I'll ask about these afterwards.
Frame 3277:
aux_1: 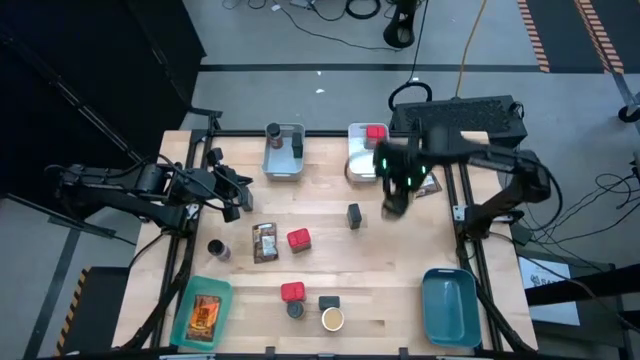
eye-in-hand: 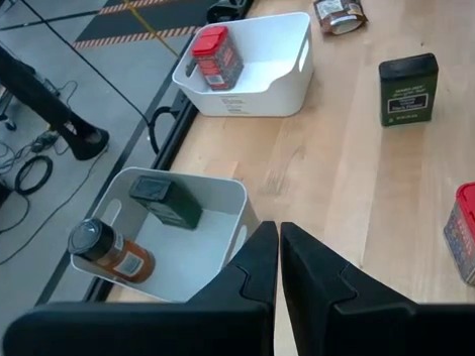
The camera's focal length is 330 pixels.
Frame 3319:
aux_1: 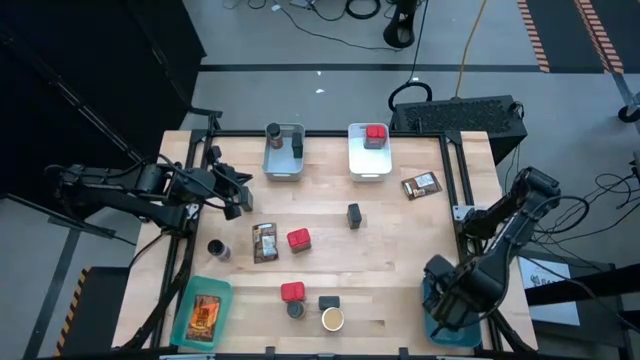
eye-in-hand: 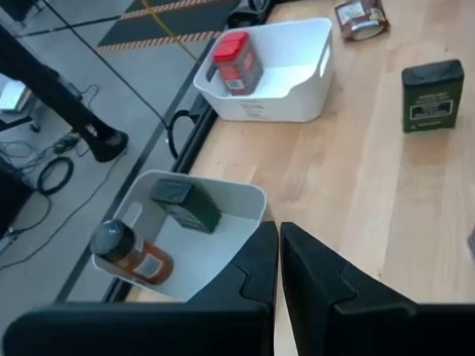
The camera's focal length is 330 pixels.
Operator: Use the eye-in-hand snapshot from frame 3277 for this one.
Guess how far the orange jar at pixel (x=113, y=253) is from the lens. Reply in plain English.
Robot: Somewhere near 35.8 cm.
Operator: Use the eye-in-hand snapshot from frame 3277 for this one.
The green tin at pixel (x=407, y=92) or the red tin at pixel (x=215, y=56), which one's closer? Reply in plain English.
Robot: Pretty sure it's the green tin.
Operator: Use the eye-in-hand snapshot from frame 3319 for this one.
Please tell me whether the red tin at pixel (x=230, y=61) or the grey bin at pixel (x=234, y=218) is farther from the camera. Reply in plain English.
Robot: It's the red tin.
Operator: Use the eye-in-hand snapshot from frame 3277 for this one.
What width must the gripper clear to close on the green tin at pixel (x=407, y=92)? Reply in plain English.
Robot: 5.9 cm wide.
